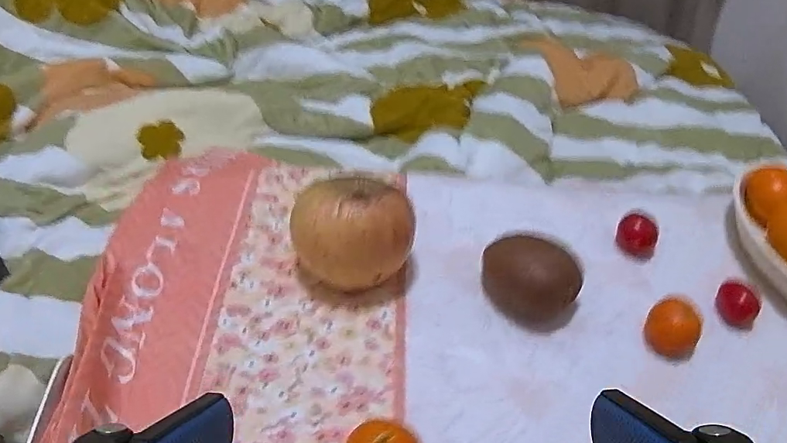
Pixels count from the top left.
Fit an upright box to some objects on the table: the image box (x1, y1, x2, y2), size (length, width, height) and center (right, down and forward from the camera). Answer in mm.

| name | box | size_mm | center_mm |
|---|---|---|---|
| brown avocado | [481, 234, 583, 325] | [58, 38, 37] | [79, 38, 333] |

